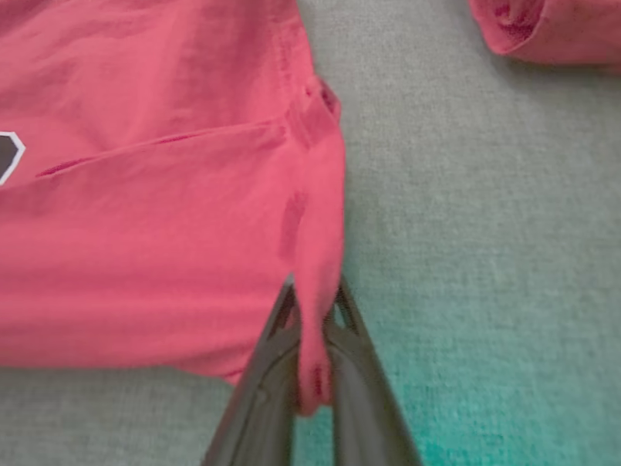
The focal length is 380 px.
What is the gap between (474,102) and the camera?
15.1 cm

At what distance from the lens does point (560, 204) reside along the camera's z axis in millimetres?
122

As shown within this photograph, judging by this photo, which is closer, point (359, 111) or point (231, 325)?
point (231, 325)

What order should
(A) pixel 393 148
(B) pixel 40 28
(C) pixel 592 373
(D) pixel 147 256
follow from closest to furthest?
(C) pixel 592 373, (D) pixel 147 256, (A) pixel 393 148, (B) pixel 40 28

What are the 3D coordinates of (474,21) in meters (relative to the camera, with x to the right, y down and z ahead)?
(0.078, -0.101, 0.183)

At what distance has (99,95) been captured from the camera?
6.29 inches

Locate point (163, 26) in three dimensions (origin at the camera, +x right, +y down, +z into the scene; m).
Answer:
(-0.069, -0.097, 0.180)

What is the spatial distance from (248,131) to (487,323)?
9.9cm

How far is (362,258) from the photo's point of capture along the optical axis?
118mm

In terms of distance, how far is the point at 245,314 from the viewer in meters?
0.103

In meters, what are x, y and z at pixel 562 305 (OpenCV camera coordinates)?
(0.070, 0.020, 0.104)

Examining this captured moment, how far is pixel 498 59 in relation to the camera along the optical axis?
0.164 meters

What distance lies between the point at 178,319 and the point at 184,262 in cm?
1.7

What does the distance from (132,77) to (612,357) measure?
0.639 ft

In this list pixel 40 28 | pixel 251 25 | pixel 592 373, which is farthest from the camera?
pixel 40 28

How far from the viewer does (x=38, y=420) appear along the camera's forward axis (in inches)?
4.07

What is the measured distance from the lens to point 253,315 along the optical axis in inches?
4.03

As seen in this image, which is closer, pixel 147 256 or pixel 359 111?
pixel 147 256

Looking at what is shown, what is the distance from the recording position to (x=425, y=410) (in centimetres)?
9.4

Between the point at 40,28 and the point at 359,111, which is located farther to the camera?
the point at 40,28

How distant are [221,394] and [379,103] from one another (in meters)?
0.122

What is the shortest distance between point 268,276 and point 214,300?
0.054 feet

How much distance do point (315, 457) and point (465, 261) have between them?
0.069 metres
